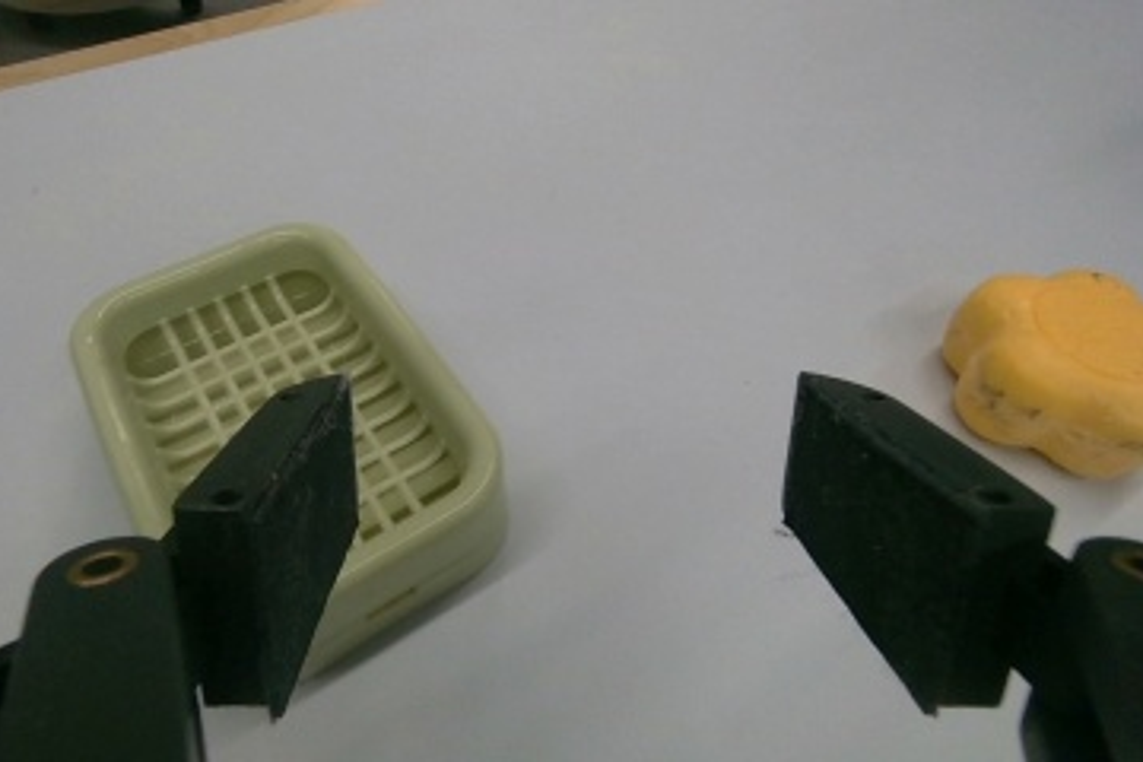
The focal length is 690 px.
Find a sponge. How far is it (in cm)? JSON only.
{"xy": [1065, 373], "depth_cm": 18.6}
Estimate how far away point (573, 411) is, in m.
0.218
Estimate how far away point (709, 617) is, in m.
0.178
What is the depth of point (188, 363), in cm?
20.8
